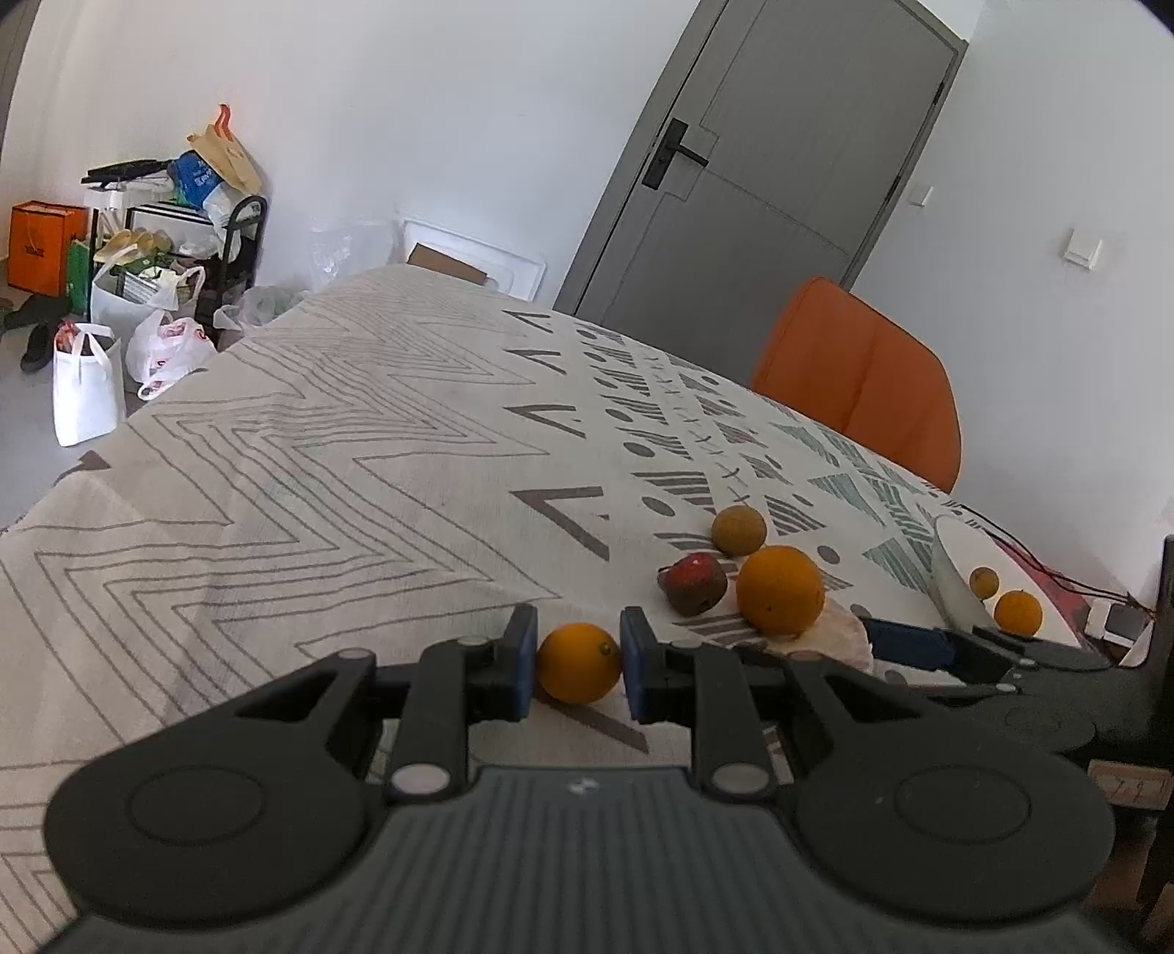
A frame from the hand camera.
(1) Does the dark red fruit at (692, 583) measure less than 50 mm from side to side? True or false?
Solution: True
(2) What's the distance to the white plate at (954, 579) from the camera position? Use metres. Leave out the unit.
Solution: 0.287
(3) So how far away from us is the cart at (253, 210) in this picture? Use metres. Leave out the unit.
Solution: 1.250
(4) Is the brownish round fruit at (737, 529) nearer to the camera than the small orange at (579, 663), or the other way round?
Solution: small orange
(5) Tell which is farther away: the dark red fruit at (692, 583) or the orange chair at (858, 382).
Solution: orange chair
